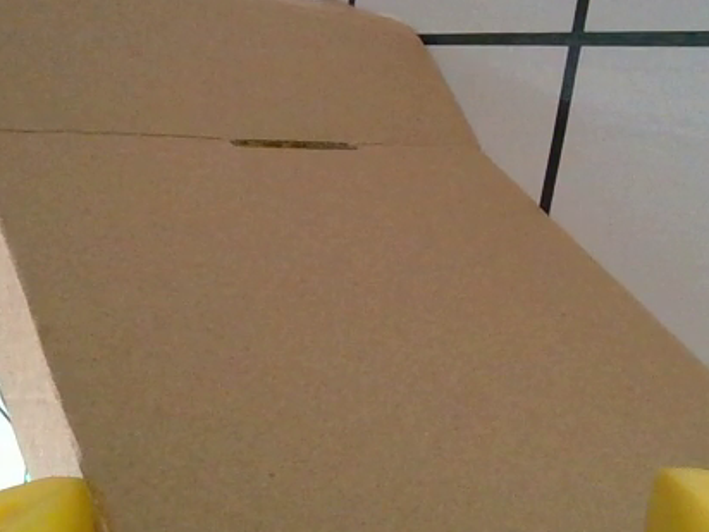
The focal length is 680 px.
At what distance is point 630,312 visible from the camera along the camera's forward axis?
0.590 feet

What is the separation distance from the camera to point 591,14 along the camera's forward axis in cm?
19.5

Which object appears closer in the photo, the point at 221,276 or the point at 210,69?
the point at 221,276

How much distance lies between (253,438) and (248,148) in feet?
0.26

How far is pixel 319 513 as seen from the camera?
9.7 centimetres

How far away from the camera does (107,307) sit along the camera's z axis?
0.361ft

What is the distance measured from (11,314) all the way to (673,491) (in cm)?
10.6

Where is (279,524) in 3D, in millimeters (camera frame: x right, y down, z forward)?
(-10, 35, 93)

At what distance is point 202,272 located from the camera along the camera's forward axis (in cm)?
12.5

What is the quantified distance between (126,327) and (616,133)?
0.15 meters

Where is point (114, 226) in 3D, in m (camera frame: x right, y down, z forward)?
(-0.044, -0.007, 0.124)

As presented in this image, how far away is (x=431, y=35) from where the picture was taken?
0.24 meters

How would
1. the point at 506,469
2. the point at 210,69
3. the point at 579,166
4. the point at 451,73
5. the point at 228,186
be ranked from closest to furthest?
the point at 506,469
the point at 228,186
the point at 210,69
the point at 579,166
the point at 451,73

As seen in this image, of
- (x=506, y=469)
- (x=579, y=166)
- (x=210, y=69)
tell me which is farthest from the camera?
(x=579, y=166)

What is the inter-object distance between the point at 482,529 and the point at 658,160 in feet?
0.40

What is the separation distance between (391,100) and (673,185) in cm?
8.3

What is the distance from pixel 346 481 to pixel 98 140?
8.6cm

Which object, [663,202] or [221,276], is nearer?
[221,276]

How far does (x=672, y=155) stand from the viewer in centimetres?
18.0

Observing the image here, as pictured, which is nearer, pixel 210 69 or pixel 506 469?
pixel 506 469

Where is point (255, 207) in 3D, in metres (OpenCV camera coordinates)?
(-0.021, -0.012, 0.145)

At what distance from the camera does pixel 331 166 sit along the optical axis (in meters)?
0.17

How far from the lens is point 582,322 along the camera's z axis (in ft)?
0.54
